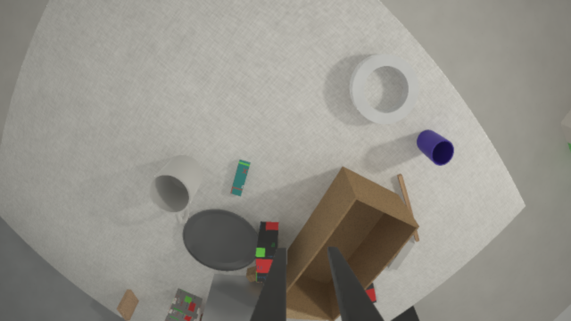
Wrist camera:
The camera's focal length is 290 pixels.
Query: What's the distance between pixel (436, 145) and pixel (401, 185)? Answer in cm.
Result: Approximately 9.8 cm.
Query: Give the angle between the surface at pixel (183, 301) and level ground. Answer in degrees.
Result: Approximately 90°.
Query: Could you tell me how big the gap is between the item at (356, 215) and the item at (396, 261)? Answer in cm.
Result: Approximately 8.5 cm.
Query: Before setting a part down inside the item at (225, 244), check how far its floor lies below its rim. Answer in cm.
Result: Approximately 0.9 cm.
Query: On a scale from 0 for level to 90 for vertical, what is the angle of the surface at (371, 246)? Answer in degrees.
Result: Approximately 90°.
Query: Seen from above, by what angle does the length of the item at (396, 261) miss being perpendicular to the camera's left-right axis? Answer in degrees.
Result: Approximately 20°.
